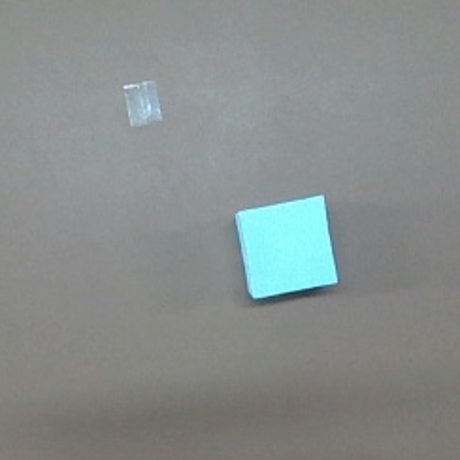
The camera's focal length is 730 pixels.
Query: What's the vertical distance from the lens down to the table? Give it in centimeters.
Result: 55.4
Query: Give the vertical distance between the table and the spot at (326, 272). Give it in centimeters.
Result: 1.8
